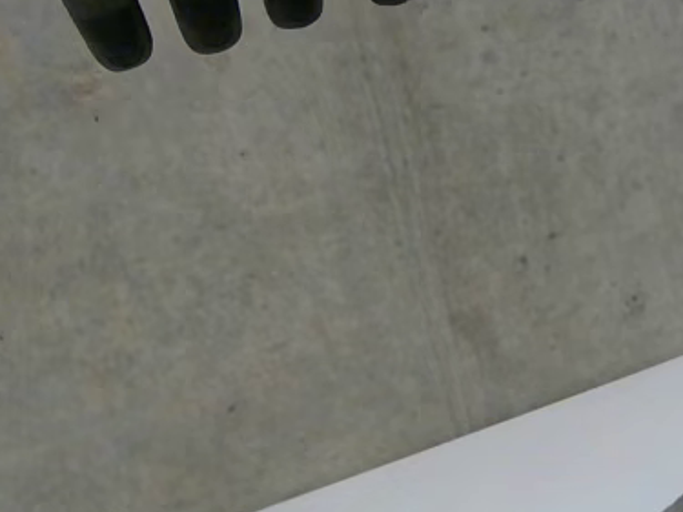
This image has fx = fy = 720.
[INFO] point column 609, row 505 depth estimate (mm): 507
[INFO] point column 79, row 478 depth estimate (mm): 648
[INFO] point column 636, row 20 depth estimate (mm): 700
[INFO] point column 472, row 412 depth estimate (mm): 705
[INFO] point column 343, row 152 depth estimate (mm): 662
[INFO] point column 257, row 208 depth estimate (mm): 653
